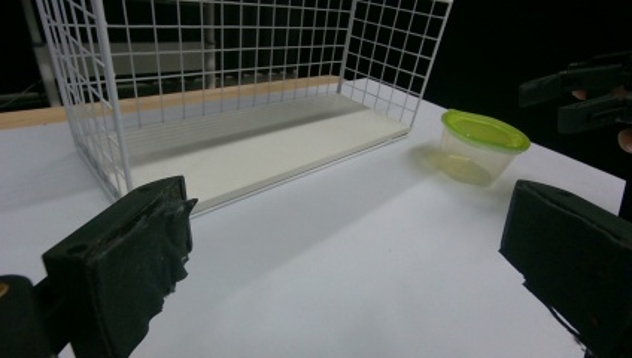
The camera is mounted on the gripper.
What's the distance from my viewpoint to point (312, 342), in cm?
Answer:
19.8 centimetres
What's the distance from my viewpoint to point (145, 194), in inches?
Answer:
3.0 inches
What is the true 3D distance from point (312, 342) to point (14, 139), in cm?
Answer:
35.8 centimetres
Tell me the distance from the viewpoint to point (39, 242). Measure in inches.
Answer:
8.9 inches
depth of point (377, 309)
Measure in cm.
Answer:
22.5 centimetres
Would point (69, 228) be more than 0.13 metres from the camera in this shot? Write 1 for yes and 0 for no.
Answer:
1
